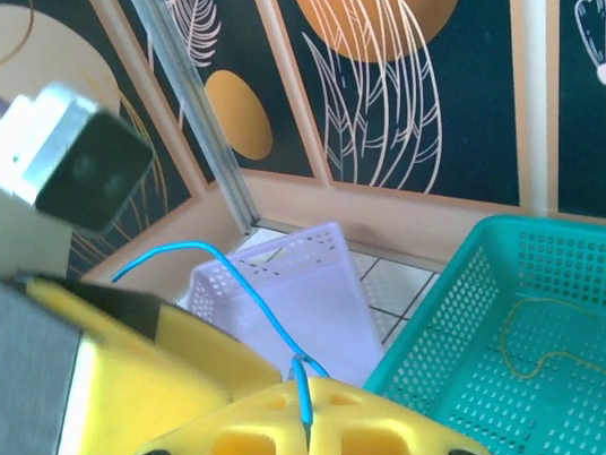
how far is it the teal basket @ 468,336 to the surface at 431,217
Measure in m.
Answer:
That's roughly 0.197 m.
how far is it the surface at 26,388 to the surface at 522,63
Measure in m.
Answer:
That's roughly 0.505 m.
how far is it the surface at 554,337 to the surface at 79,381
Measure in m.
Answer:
That's roughly 0.557 m.
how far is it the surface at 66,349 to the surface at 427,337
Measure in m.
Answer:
That's roughly 0.440 m.
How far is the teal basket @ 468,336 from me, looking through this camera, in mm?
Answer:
Depth: 537 mm.
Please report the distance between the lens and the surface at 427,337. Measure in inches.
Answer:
Its depth is about 18.9 in.
